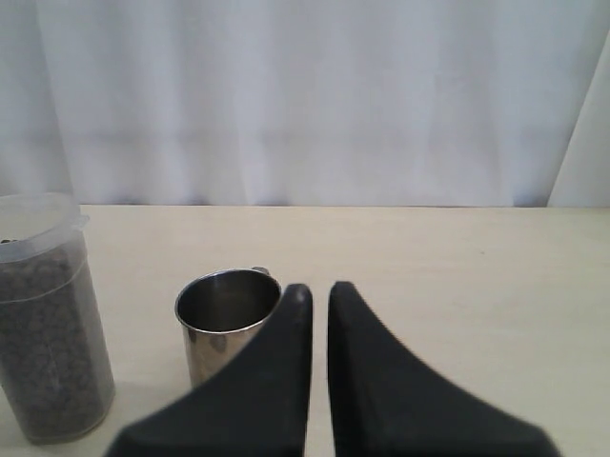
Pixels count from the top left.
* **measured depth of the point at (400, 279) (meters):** 0.565
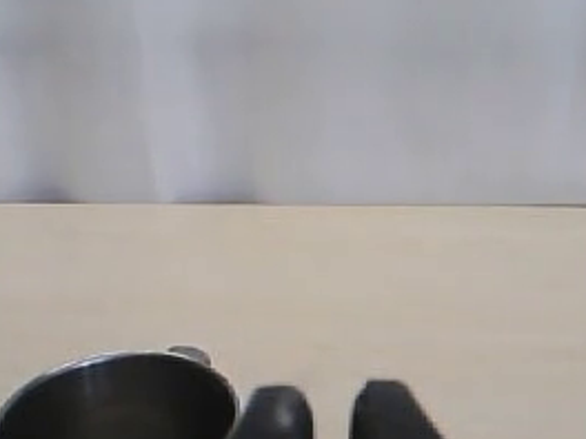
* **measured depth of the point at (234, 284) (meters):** 0.658
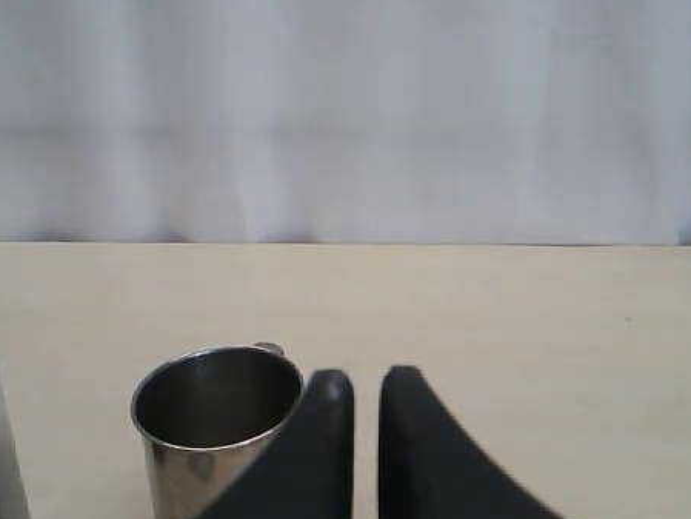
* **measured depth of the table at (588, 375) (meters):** 0.551
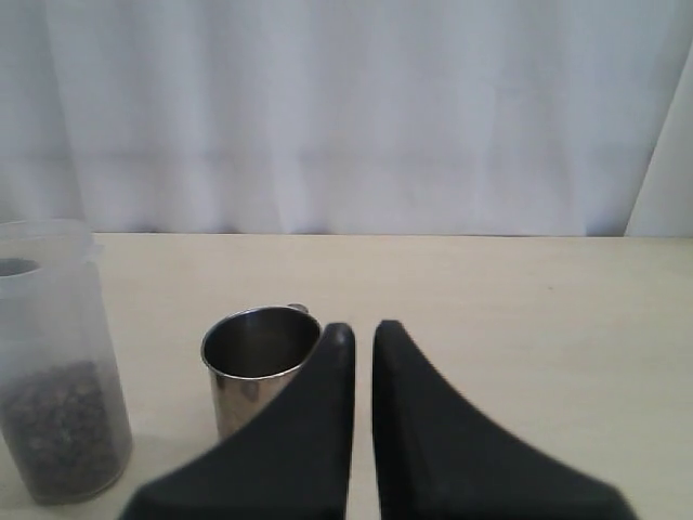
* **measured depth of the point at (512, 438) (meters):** 0.071
